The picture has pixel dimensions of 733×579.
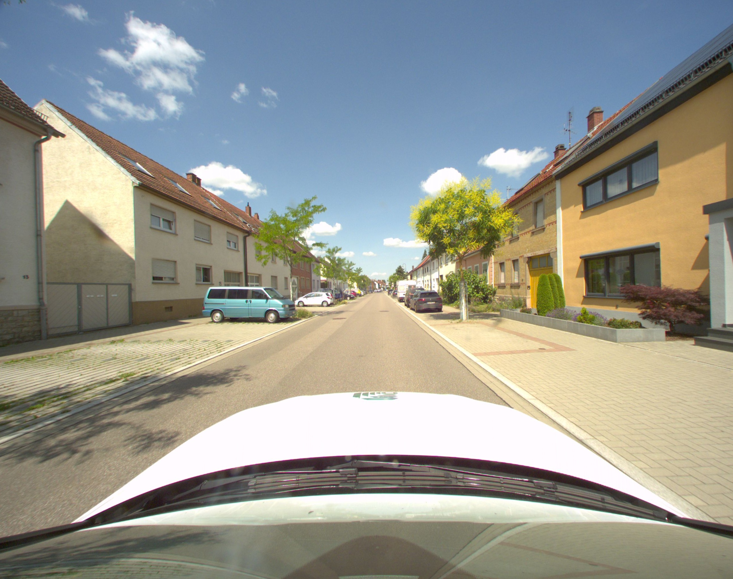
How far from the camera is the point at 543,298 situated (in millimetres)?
11535

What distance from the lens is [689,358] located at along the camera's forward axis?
5.22 metres

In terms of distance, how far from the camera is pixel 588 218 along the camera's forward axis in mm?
11299

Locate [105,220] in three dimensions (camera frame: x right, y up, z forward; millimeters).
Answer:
(-13102, 3286, 13520)

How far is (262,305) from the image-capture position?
45.9 feet

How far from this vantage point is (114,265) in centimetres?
1343

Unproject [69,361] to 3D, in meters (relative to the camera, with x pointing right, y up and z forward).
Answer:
(-6.74, -1.63, 6.12)

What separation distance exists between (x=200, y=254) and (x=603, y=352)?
68.7ft

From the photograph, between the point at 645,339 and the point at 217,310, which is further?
the point at 217,310

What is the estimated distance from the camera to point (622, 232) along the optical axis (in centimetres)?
968

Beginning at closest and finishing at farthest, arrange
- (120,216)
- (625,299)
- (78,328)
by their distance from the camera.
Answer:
(625,299), (78,328), (120,216)

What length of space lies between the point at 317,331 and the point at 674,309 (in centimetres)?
1071

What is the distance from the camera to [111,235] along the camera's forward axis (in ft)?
44.2

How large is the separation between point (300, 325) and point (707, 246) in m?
13.2

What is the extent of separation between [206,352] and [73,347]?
414 cm

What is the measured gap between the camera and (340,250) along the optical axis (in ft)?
110

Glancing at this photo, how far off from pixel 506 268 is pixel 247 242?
857 inches

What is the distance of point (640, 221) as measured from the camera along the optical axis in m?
9.01

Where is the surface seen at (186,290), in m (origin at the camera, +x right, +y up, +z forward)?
(-11.44, -0.14, 16.93)

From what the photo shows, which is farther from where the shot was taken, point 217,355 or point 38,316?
point 38,316

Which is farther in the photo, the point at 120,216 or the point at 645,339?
the point at 120,216

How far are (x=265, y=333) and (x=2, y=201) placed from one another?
8980 mm

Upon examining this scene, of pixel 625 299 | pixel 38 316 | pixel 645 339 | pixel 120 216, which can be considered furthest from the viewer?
pixel 120 216
